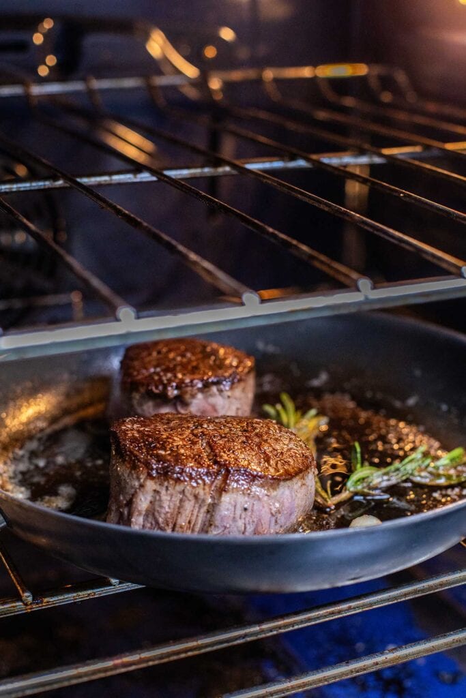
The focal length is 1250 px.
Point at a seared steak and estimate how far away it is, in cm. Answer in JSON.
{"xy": [209, 474], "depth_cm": 53.4}
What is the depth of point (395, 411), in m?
0.70
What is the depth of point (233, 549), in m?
0.48
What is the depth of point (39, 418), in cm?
68.8
